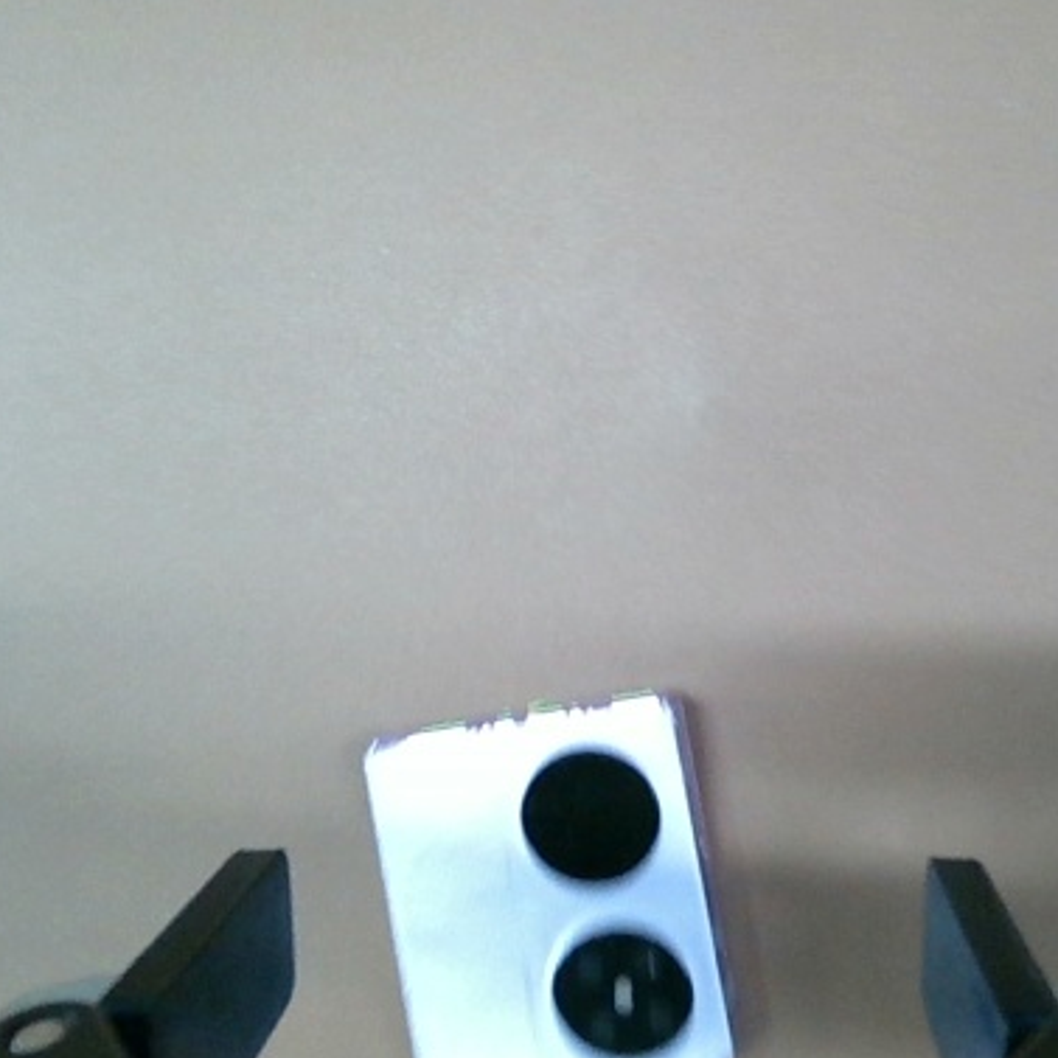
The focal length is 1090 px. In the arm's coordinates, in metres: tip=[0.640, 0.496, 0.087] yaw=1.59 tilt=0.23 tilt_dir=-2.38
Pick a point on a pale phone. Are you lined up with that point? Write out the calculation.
Pale phone: at (557, 905)
Where the gripper would land: (689, 782)
Error right in the picture ≈ -0.030 m
Error up in the picture ≈ -0.027 m
Picture right, in the arm's axes = (cos(yaw), sin(yaw)) = (cos(1.59), sin(1.59)) = (-0.019, 1.000)
Picture up, in the arm's axes = (-sin(yaw), cos(yaw)) = (-1.000, -0.019)
Move = error right × picture right + error up × picture up = -0.030 × (-0.019, 1.000) + (-0.027) × (-1.000, -0.019) = (0.028, -0.029) m
Target = tip + move = (0.640, 0.496) + (0.028, -0.029) = (0.668, 0.467) m
Length of the move = √(0.028² + (-0.029)²) = 0.040 m
Lined up (within 0.02 m)? 0.040 ≥ 0.02, so no
